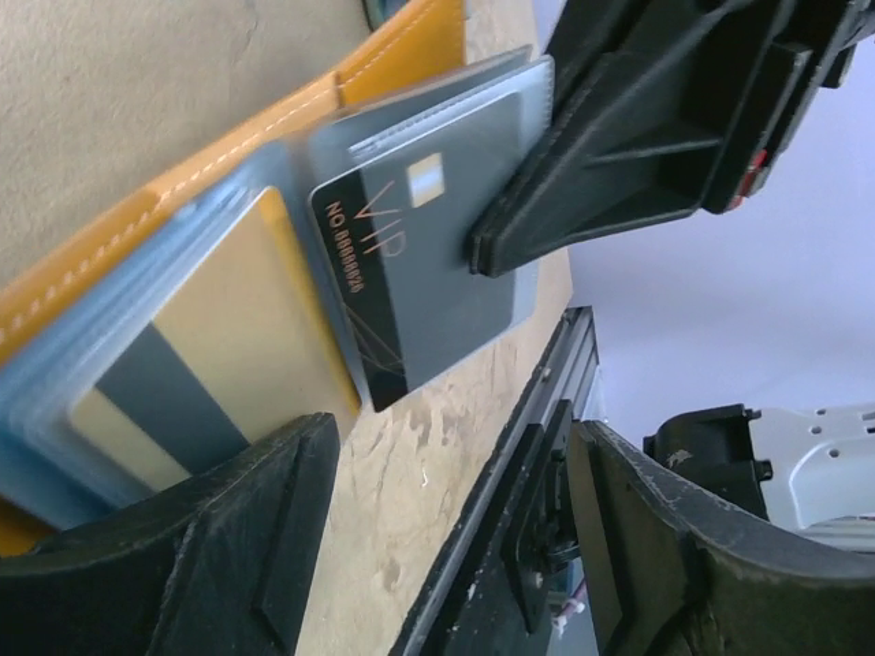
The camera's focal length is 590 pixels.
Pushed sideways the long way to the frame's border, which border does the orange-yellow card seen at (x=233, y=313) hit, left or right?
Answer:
Right.
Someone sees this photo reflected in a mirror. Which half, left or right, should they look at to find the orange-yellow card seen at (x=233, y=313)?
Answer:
Right.
